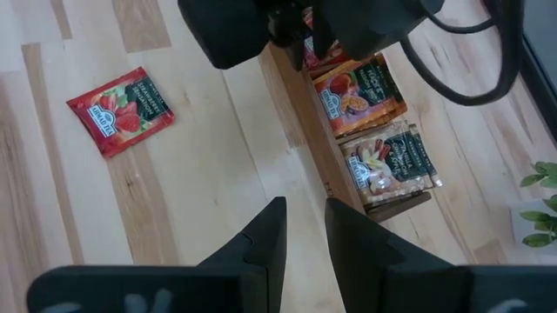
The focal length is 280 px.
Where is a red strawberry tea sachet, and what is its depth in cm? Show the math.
Position in the image: (123, 111)
Edges: (88, 130), (158, 91)
Apparent span = √((158 − 88)² + (130 − 91)²) = 80 px
Physical span ≈ 7.3 cm
Distance = focal length × physical span ÷ apparent span = 280 × 7.3 ÷ 80 = 25.6 cm
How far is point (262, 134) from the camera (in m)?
0.307
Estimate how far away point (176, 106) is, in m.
0.290
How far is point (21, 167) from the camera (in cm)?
24.3
